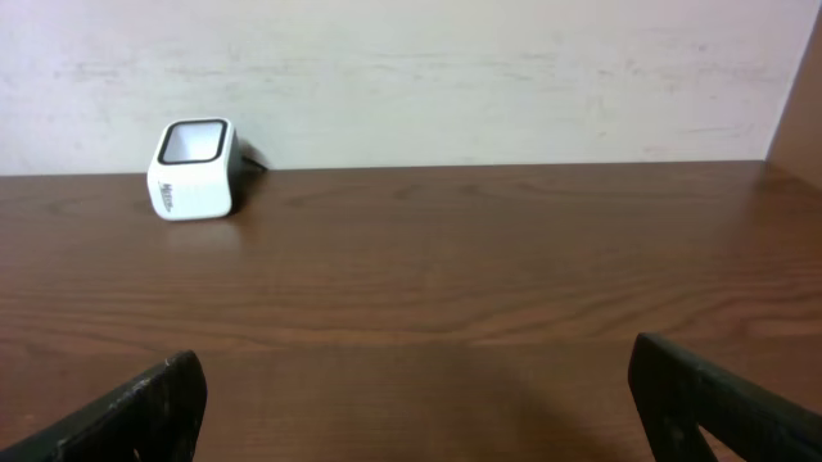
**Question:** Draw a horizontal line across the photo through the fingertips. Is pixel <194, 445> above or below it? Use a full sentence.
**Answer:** Pixel <194, 445> appears below the fingertips in the photo.

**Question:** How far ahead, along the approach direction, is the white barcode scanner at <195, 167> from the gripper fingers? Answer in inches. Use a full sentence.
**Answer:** For the fingertips to be even with the white barcode scanner at <195, 167>, the arm must advance 14.8 inches.

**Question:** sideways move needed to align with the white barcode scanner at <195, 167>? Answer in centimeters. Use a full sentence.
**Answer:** The lateral offset of the white barcode scanner at <195, 167> from the gripper fingertips is 23.8 centimeters left.

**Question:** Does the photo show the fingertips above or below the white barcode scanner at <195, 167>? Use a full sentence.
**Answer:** The fingertips appear below the white barcode scanner at <195, 167> in the photo.

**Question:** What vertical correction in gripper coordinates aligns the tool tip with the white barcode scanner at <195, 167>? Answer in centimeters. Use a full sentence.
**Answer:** The TCP, moving up or down in the gripper's frame to center on the white barcode scanner at <195, 167>, needs to go 5.8 centimeters down.

